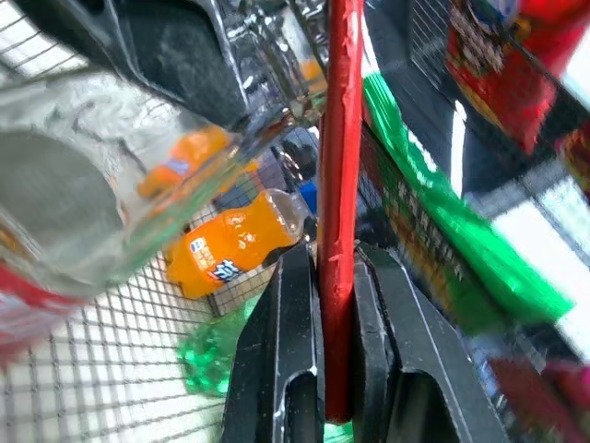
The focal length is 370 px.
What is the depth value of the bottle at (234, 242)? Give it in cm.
32.6
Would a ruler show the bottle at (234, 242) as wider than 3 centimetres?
yes
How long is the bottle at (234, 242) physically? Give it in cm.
14.1
